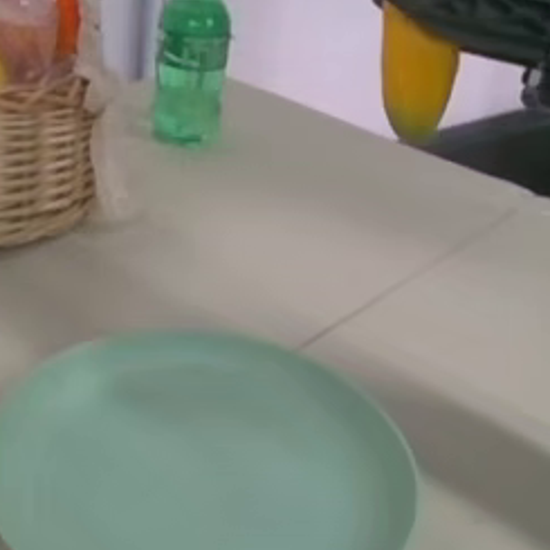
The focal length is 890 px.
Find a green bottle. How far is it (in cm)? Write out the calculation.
Location: (194, 52)
Opposite edges: (160, 42), (227, 50)
Span in the image = √((227 - 160)² + (50 - 42)²) = 67 px
Physical span ≈ 5.4 cm
Distance = focal length × physical span / span in the image = 890 × 5.4 / 67 = 71.7 cm
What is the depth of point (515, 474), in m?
0.429
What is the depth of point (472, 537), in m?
0.391
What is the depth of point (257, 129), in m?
0.805
